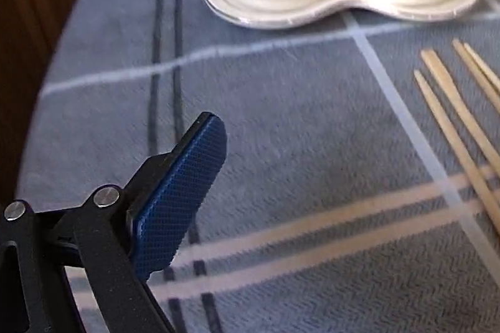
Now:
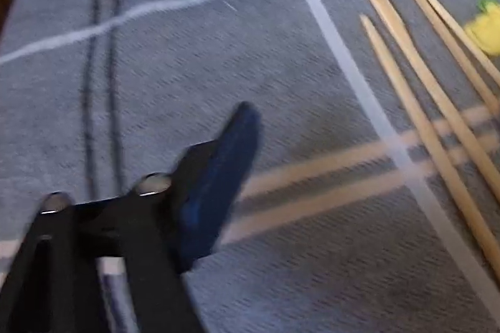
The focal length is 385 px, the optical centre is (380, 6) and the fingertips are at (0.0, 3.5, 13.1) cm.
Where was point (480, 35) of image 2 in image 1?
out of view
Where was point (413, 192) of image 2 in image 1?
[463, 227]
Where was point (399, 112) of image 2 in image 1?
[450, 158]
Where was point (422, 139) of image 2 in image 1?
[470, 181]
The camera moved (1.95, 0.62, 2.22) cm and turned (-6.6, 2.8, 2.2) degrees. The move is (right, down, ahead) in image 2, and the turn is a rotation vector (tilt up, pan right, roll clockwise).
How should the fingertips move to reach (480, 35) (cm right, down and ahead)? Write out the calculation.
Same point in image 1: out of view, so can't triangulate
Depth ≈ 19.9 cm
Right of the camera = (x - centre x) × depth / focal length = (480 - 380) × 19.9 / 385 = 5.2 cm
Down from the camera = (y - centre y) × depth / focal length = (35 - 6) × 19.9 / 385 = 1.5 cm
From the fingertips = (right, down, depth) - fingertips = (5.2, 1.5, 19.9) - (0.0, 3.5, 13.1) = (5.2, -2.0, 6.8) cm
Between the fingers? no
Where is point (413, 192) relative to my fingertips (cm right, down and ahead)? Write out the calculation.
Same point in image 1: (463, 227)
Lens distortion: too large to triangulate
Depth ≈ 13.6 cm
Right of the camera ≈ 1.3 cm
Down from the camera ≈ 7.2 cm
From the fingertips = (right, down, depth) - fingertips = (1.3, 7.2, 13.6) - (0.0, 3.5, 13.1) = (1.3, 3.7, 0.5) cm
Between the fingers? no
